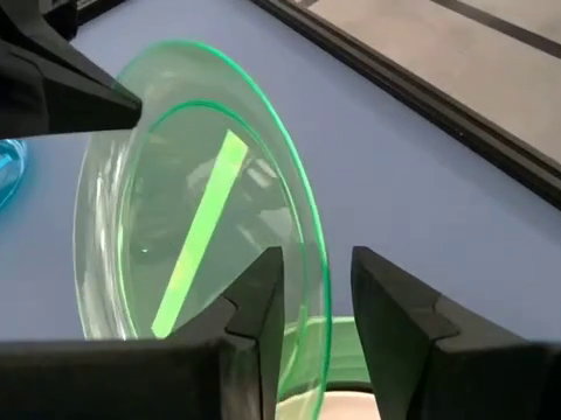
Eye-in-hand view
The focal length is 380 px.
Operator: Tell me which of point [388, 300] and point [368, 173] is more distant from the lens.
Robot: Point [368, 173]
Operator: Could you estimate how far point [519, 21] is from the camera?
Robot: 1.558m
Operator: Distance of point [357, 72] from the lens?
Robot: 0.382m
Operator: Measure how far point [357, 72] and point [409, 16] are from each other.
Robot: 1.535m
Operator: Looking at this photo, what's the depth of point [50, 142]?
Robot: 0.406m
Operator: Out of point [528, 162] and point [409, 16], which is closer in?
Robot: Point [528, 162]
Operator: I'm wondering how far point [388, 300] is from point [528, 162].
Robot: 0.279m
